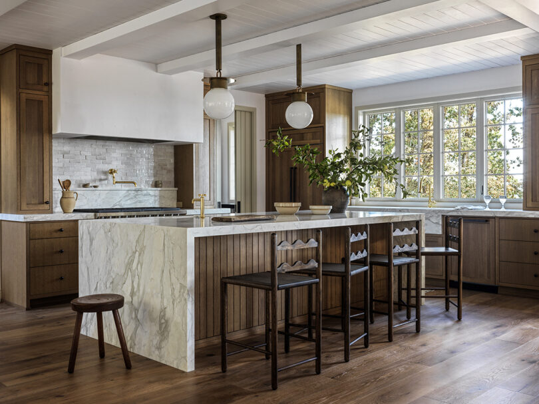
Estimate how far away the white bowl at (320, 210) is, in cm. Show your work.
Edges: (309, 208), (331, 208)
Physical size ≈ 20.0 cm
Size in the image = 331 - 309 = 22 px
Focal length ≈ 530 px
Depth = focal length * physical size / size in the image = 530 * 20.0 / 22 = 481.8 cm
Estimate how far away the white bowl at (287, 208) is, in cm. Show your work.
Edges: (274, 205), (301, 205)
Physical size ≈ 23.4 cm
Size in the image = 301 - 274 = 27 px
Depth = focal length * physical size / size in the image = 530 * 23.4 / 27 = 459.3 cm
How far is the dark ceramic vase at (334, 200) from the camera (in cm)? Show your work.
Edges: (322, 200), (349, 200)
Physical size ≈ 25.0 cm
Size in the image = 349 - 322 = 27 px
Depth = focal length * physical size / size in the image = 530 * 25.0 / 27 = 490.7 cm
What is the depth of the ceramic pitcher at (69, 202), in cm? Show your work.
Edges: (68, 190), (68, 213)
Physical size ≈ 23.7 cm
Size in the image = 213 - 190 = 23 px
Depth = focal length * physical size / size in the image = 530 * 23.7 / 23 = 546.1 cm
